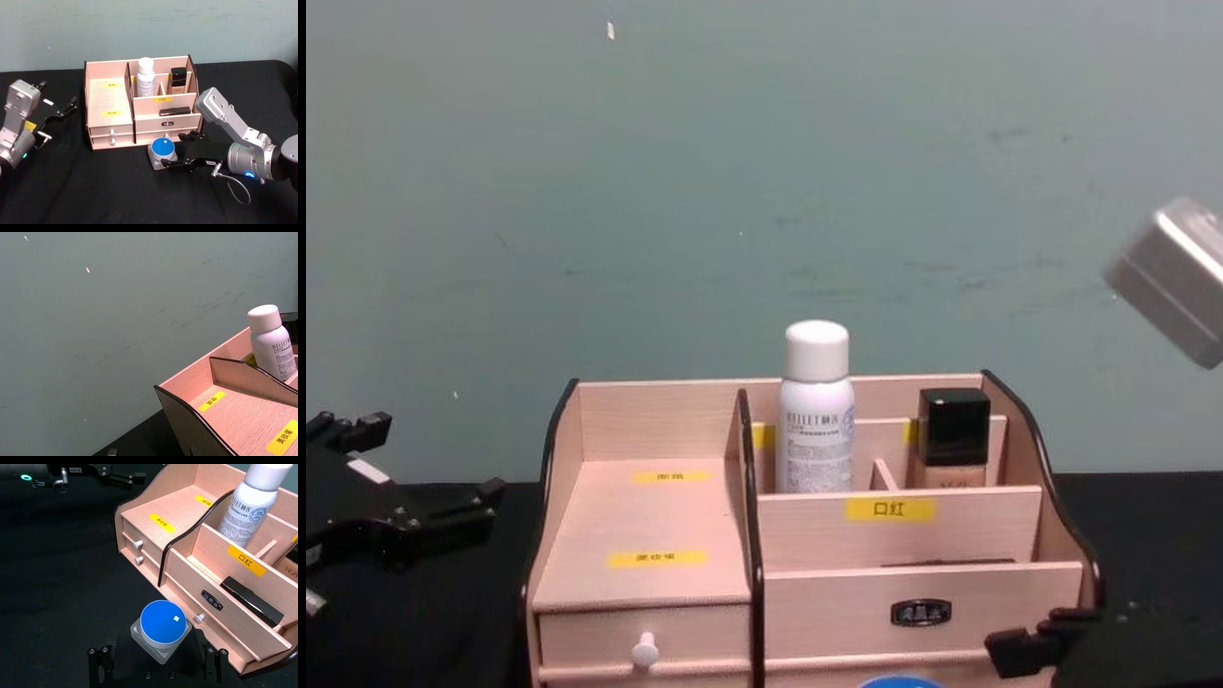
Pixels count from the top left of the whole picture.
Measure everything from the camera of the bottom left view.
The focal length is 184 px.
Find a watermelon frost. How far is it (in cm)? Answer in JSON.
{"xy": [162, 627], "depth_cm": 20.7}
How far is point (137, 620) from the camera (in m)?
0.230
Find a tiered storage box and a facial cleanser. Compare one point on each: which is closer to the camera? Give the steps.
Tiered storage box: pixel (181, 511), depth ≈ 30.0 cm
Facial cleanser: pixel (253, 504), depth ≈ 19.3 cm
Depths: 19.3 < 30.0
Closer: facial cleanser
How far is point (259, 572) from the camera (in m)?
0.212
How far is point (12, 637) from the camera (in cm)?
24.7
